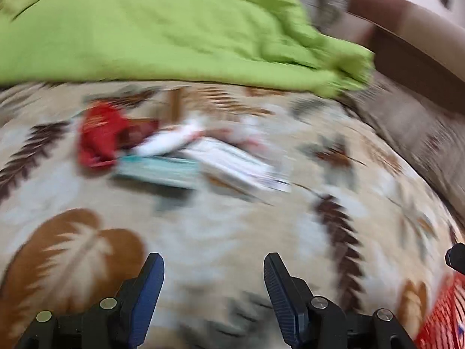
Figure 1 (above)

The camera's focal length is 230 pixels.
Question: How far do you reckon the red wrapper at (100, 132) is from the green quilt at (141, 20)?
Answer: Somewhere around 37.4 centimetres.

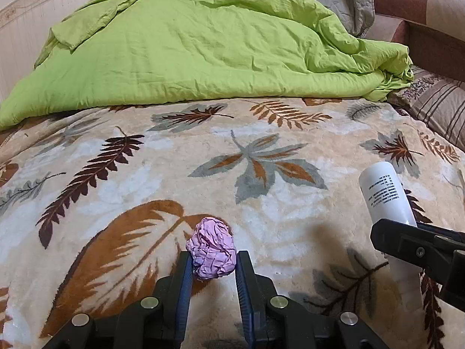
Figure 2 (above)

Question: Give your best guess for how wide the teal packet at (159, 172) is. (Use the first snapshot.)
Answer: Around 2.6 centimetres, I'd say.

